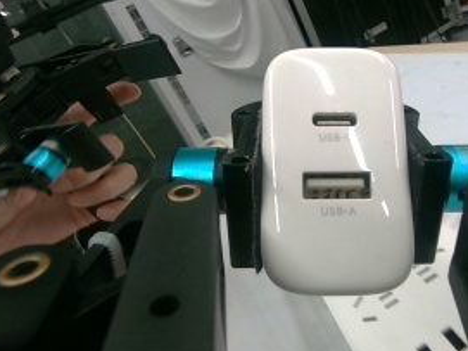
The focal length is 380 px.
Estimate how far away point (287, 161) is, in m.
0.093
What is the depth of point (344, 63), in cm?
10.2
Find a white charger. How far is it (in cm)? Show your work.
Position in the image: (334, 173)
Endpoints: (337, 49), (337, 294)
Span in the image = 294 − 49 = 245 px
True span ≈ 6.3 cm
Depth = focal length × true span ÷ span in the image = 380 × 6.3 ÷ 245 = 9.8 cm
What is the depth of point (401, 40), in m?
1.456
